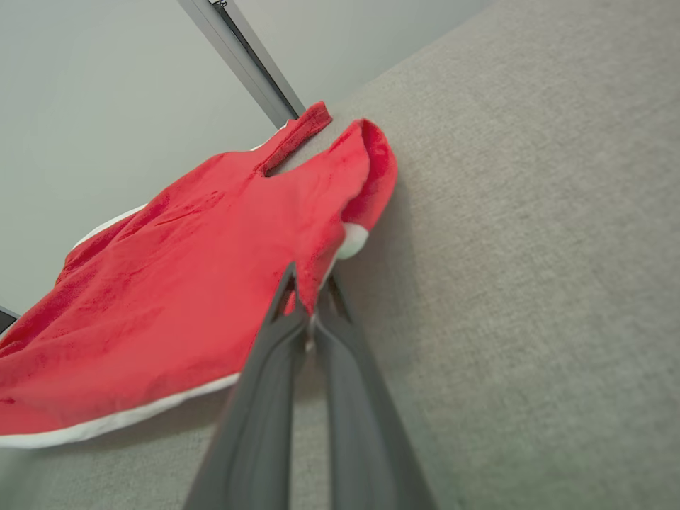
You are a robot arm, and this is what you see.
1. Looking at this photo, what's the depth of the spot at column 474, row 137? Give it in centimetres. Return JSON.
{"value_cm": 17.7}
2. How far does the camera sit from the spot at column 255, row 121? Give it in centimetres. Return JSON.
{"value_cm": 60.4}
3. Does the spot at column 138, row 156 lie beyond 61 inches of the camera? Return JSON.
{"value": false}
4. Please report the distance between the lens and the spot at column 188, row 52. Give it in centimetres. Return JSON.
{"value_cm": 51.7}
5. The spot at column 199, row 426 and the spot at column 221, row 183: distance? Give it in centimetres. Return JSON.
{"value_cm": 19.4}
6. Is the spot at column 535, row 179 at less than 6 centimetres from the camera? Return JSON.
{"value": false}
